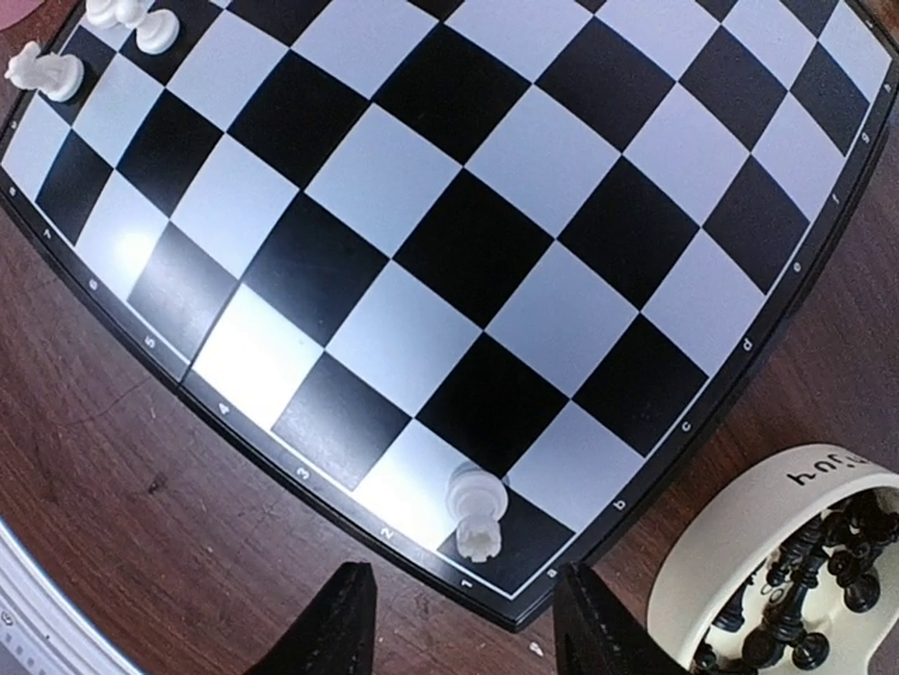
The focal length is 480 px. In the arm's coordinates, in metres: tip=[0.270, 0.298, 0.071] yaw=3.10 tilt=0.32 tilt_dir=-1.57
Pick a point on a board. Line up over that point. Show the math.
Board: at (423, 238)
Going straight down, the gripper lands at: (465, 548)
Offset right in the image ≈ -0.009 m
Offset up in the image ≈ 0.077 m
Image right, in the arm's axes = (cos(yaw), sin(yaw)) = (cos(3.10), sin(3.10)) = (-0.999, 0.042)
Image up, in the arm's axes = (-sin(yaw), cos(yaw)) = (-0.042, -0.999)
Move = offset right × image right + offset up × image up = -0.009 × (-0.999, 0.042) + 0.077 × (-0.042, -0.999) = (0.006, -0.077) m
Target = tip + move = (0.270, 0.298) + (0.006, -0.077) = (0.276, 0.221) m
Distance to move = √(0.006² + (-0.077)²) = 0.077 m
Lined up before moving (within 0.02 m)? 0.077 ≥ 0.02, so no
